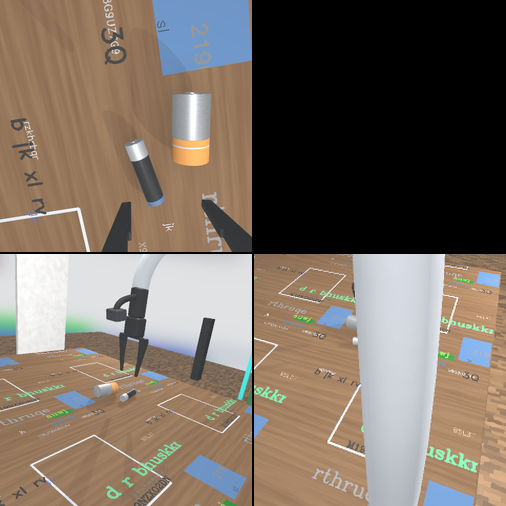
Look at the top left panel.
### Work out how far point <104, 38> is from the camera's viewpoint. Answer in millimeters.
Depth: 195mm.

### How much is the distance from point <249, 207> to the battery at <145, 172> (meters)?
About 0.122m apart.

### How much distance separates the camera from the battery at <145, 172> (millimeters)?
197mm.

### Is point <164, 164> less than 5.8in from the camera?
Nope.

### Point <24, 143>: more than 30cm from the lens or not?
Nope.

